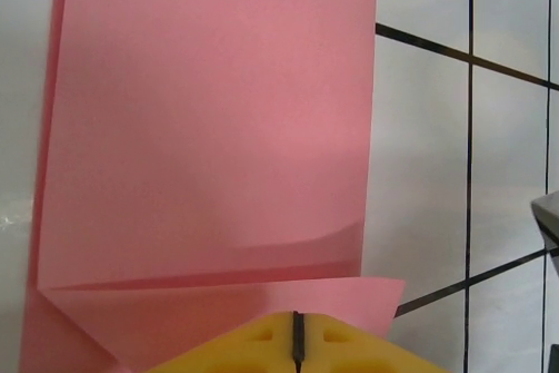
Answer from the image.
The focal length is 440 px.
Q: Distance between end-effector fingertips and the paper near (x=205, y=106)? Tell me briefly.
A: Straight-line range from the fingertips to the paper near (x=205, y=106): 5.6cm.
